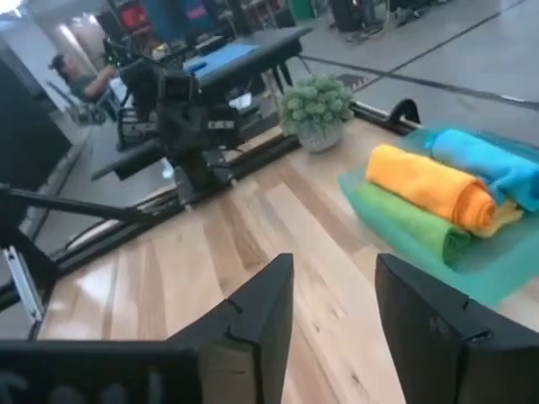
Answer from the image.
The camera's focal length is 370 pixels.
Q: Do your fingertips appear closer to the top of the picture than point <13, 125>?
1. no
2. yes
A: 1. no
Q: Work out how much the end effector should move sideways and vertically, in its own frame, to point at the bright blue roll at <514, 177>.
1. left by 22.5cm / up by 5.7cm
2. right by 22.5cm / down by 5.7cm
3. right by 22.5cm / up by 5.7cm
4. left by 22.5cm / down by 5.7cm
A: 2. right by 22.5cm / down by 5.7cm
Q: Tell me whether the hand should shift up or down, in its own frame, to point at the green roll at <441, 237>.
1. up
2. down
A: 2. down
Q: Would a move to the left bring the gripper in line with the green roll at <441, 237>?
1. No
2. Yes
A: 1. No
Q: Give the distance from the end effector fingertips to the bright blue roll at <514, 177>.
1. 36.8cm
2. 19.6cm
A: 1. 36.8cm
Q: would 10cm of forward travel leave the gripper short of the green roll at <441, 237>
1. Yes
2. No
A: 1. Yes
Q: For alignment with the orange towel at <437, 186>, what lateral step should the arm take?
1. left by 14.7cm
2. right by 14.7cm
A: 2. right by 14.7cm
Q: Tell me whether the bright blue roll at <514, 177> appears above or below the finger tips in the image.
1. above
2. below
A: 1. above
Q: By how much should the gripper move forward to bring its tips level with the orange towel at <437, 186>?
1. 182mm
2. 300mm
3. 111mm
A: 2. 300mm
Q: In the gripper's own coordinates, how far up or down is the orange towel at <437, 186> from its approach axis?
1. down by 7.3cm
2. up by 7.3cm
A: 1. down by 7.3cm
